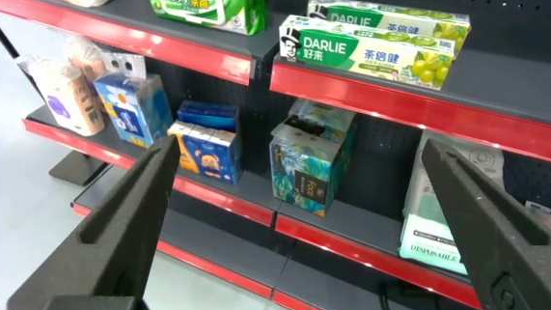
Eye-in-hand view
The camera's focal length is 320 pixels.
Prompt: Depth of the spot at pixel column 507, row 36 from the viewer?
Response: 46.5 cm.

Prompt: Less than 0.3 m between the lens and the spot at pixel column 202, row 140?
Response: No.

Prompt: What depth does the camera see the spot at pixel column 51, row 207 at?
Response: 113.9 cm.

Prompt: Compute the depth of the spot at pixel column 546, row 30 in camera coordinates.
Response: 47.3 cm.

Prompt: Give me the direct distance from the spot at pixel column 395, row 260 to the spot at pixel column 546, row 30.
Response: 44.9 cm.

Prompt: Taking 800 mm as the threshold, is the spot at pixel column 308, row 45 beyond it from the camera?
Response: No.

